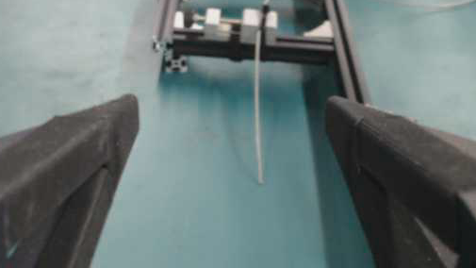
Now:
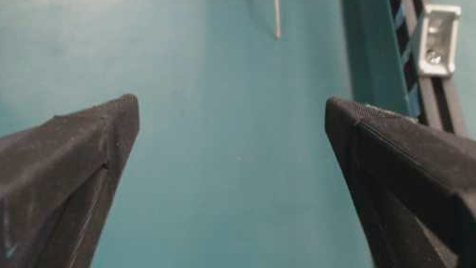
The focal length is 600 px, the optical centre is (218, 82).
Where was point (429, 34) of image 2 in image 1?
hidden
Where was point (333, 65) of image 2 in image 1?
[306, 206]
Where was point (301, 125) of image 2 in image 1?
[280, 256]
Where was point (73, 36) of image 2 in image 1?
hidden
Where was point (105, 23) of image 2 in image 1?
hidden
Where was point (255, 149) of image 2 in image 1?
out of view
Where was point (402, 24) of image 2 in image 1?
hidden
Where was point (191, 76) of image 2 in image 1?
[187, 215]
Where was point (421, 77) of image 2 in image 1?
hidden
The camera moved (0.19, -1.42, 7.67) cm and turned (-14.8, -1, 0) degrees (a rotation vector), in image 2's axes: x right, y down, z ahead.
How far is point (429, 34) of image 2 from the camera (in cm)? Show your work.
Match in image 1: hidden, so can't triangulate
Depth by eye ≈ 32.9 cm
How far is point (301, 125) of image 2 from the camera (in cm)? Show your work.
Match in image 1: (280, 256)
Lens distortion: small
Without the rotation = (280, 256) rotated by (14.8, 1, 0) degrees = (288, 97)
Disparity in y = 97 - 125 = -28 px
Pixels from centre = 97 - 82 = 15 px
Depth = (focal length × move down - pixels from centre × move ahead) / disparity = (600 × (-1.42) - 15 × 7.67) / (-28) = (-852 - 115.05) / (-28) = -967.05 / (-28) = 34.5 cm
